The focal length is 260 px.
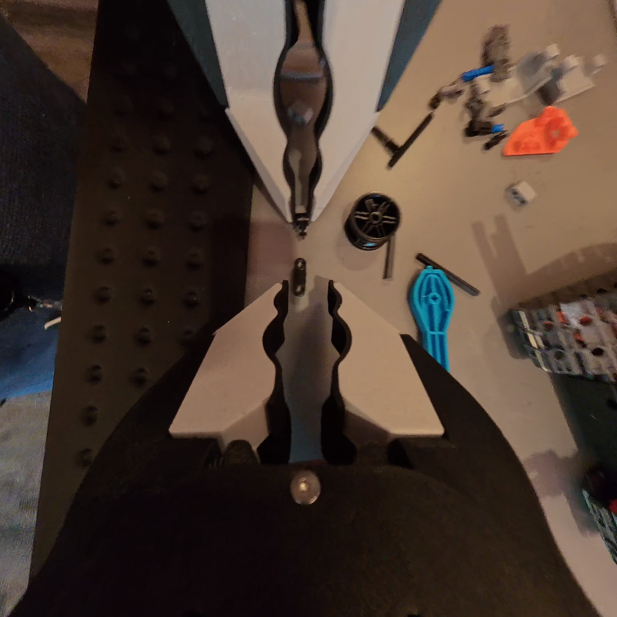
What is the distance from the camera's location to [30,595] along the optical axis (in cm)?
4.0

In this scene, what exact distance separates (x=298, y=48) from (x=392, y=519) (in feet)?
0.821

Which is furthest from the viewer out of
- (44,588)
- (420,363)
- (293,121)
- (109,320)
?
(293,121)

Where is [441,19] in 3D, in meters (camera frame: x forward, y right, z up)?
(0.186, 0.095, 0.207)

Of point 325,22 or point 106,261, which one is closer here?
point 325,22

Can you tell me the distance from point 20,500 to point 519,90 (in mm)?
1971

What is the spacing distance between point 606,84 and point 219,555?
339 mm

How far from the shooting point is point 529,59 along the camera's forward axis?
0.174 meters

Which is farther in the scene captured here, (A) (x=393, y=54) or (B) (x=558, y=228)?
(B) (x=558, y=228)

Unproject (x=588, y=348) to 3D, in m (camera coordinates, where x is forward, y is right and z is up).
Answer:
(0.129, 0.140, -0.020)

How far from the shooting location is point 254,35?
89 millimetres

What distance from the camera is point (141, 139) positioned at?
149 millimetres

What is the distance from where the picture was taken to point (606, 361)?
0.417ft

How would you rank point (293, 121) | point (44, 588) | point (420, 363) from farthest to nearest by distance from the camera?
point (293, 121)
point (420, 363)
point (44, 588)

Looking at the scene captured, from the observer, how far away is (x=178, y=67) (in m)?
0.153

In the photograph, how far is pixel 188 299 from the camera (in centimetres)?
14.4

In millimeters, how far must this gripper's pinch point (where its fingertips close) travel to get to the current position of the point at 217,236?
59

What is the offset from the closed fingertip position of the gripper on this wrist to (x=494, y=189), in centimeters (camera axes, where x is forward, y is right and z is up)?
(2.6, 12.8, 6.7)

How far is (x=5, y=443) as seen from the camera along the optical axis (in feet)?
3.759

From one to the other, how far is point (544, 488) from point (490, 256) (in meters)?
0.152

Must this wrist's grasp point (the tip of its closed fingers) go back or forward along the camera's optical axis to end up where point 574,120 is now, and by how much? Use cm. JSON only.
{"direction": "forward", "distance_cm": 3.2}

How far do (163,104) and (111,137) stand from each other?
0.035 metres

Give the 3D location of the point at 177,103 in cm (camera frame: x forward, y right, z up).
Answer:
(15.1, -7.7, 12.0)

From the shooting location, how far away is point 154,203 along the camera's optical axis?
147 millimetres

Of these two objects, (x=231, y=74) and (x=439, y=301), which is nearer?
(x=231, y=74)

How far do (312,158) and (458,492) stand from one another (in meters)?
0.186

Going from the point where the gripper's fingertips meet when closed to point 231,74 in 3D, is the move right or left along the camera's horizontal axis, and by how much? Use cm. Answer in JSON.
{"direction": "left", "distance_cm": 2.9}
